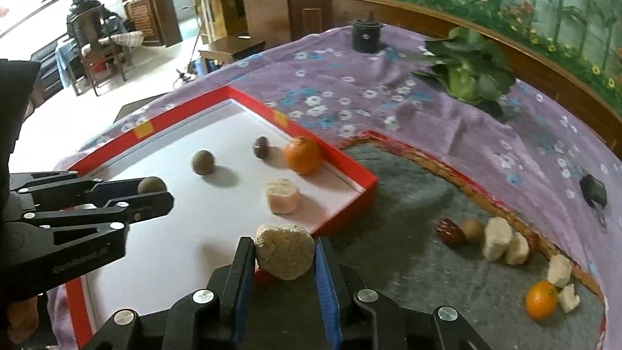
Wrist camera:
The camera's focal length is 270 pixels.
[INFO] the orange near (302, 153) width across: 1.3 inches
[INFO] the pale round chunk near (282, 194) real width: 1.1 inches
